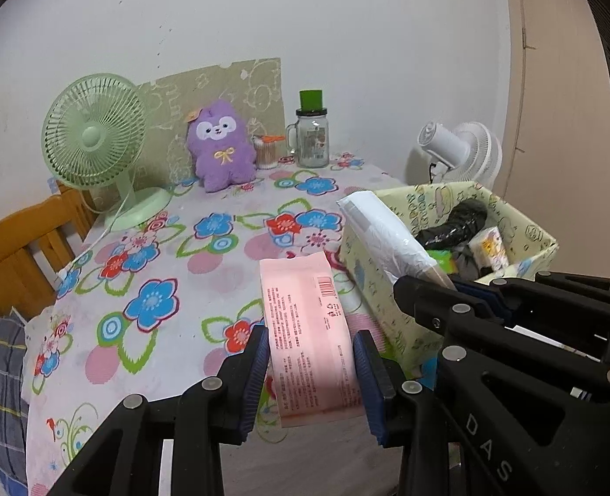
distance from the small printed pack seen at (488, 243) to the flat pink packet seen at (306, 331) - 23 cm
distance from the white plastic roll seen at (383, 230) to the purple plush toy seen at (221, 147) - 51 cm
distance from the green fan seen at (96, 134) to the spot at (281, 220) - 36 cm
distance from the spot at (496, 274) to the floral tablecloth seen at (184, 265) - 37 cm
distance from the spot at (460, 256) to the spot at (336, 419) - 24 cm
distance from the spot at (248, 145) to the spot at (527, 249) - 56 cm
